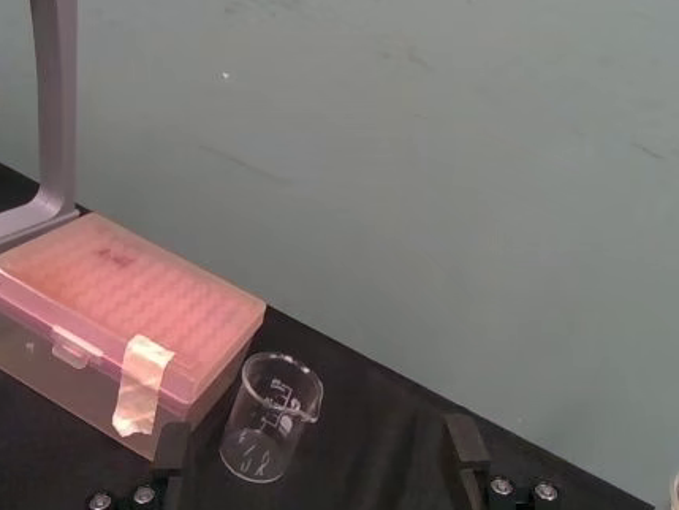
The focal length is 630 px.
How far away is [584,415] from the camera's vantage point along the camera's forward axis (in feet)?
2.272

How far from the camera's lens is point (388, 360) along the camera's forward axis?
2.407 ft

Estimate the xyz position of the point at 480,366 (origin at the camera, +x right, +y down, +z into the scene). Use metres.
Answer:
(0.152, 0.121, 0.706)

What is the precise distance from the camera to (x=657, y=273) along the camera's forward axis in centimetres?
62.2

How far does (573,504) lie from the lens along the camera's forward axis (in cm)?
37.8

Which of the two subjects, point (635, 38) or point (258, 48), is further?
point (258, 48)

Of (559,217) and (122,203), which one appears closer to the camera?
(559,217)

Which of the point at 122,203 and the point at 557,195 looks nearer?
the point at 557,195

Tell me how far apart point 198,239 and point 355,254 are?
19.6 cm

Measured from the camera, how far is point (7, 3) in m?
0.696

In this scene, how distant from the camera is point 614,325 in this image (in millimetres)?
651

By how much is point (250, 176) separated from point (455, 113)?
23.4cm

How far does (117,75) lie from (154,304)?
0.496 m

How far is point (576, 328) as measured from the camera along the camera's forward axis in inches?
26.04

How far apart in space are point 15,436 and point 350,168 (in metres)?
0.462

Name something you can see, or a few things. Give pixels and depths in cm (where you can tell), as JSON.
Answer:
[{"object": "small glass beaker", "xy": [273, 414]}, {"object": "pink lidded box", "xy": [110, 328], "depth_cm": 26.9}]

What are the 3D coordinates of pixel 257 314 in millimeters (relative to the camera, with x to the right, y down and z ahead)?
(-42, 30, 319)

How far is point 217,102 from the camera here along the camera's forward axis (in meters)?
0.679
